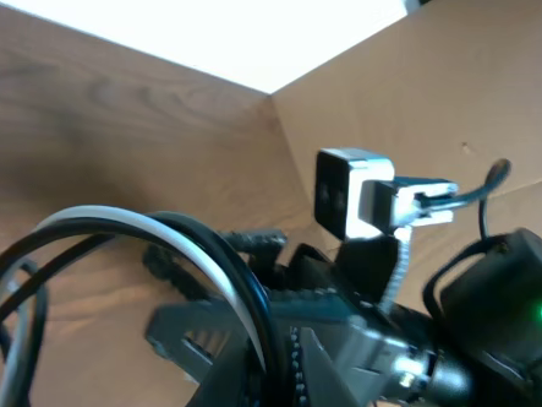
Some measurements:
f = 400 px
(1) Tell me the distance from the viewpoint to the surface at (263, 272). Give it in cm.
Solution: Looks like 23.4 cm.
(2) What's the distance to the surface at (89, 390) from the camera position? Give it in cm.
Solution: Its depth is about 36.5 cm.
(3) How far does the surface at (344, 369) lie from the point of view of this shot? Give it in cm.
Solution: Close to 16.0 cm.
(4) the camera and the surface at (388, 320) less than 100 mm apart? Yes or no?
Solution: no
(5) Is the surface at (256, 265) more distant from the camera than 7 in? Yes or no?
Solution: yes
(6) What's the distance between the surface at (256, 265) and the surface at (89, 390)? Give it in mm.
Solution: It's about 249 mm.
